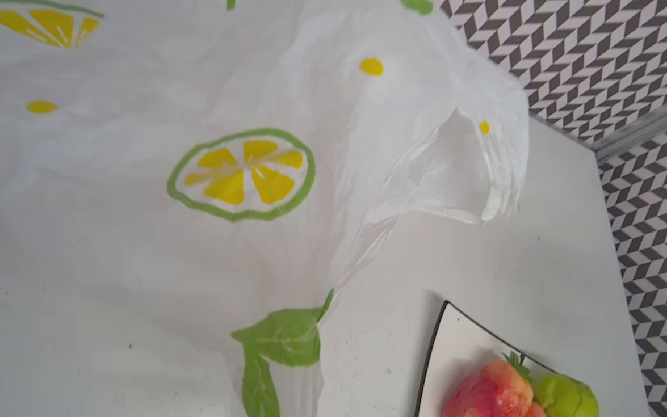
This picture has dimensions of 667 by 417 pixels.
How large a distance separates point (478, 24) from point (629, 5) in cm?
19.3

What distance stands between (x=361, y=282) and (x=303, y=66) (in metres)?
0.256

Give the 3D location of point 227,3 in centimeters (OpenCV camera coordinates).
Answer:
(-7.0, -12.4, 25.3)

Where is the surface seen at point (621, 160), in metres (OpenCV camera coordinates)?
(0.556, -0.084, 0.808)

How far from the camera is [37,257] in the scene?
265 mm

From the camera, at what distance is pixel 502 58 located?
0.660 meters

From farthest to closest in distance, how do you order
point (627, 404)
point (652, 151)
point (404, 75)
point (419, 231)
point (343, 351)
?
point (652, 151) → point (627, 404) → point (419, 231) → point (343, 351) → point (404, 75)

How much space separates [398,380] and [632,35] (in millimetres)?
594

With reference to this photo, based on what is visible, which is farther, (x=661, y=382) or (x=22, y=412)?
(x=661, y=382)

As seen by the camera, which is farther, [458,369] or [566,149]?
[566,149]

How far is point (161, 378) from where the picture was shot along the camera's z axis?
0.281m

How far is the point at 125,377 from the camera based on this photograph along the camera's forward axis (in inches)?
10.56

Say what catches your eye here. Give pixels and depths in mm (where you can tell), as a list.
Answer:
- fake fruits (491,411): 378 mm
- square white black-rimmed plate (428,380): 414 mm
- plastic bag (201,145)

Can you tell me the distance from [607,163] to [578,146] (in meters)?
0.069

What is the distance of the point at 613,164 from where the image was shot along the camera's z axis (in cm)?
81.9

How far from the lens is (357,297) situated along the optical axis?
412 mm

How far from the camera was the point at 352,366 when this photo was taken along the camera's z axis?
14.82 inches

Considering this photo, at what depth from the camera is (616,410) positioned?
1.896 feet
